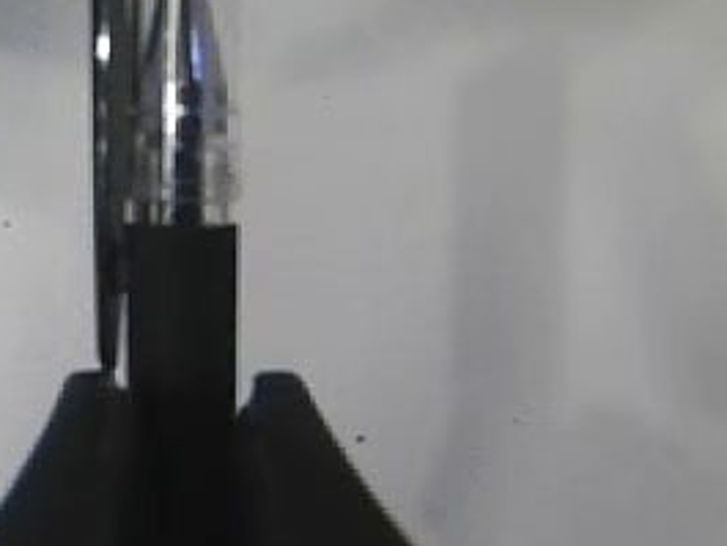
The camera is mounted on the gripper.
Estimate the distance from the camera to the surface at <646, 231>. I need it in mm. No need to be exact.
=> 214 millimeters.
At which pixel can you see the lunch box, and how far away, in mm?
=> The camera can't see the lunch box from here.
Distance, the surface at <204, 198> to the surface at <473, 144>? I need it in mm. No need to be exact.
=> 103 millimeters.
